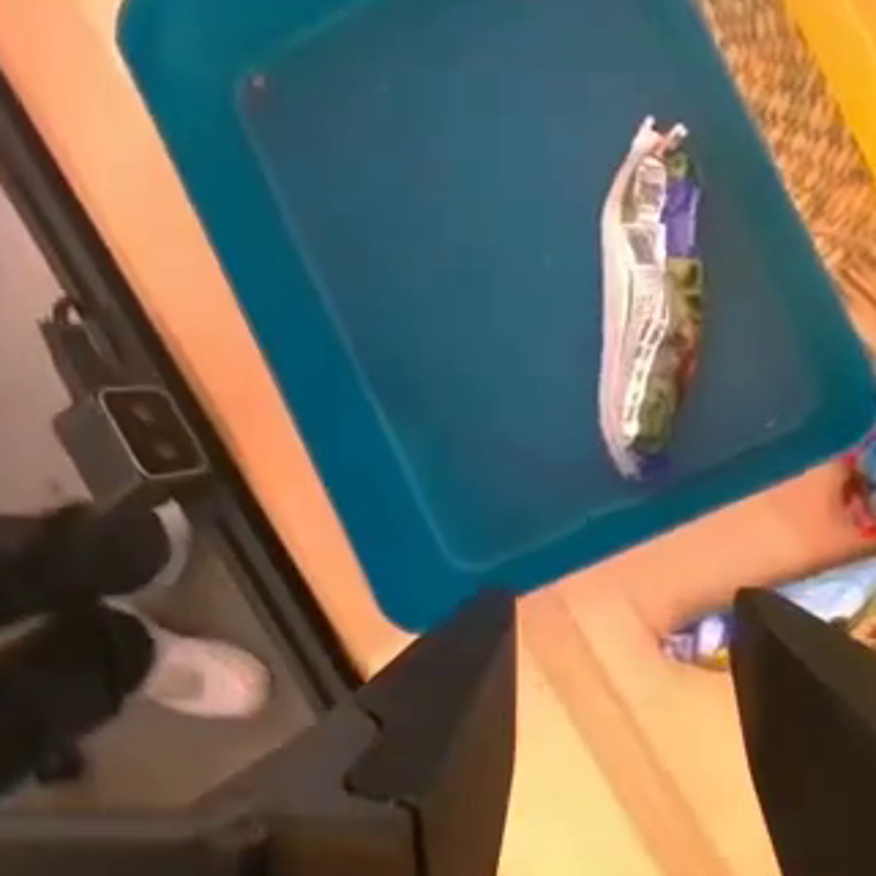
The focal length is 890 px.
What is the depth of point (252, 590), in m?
0.39
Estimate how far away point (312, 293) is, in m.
0.36
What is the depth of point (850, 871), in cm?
7.2
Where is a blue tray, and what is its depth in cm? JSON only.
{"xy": [394, 118], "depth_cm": 36.1}
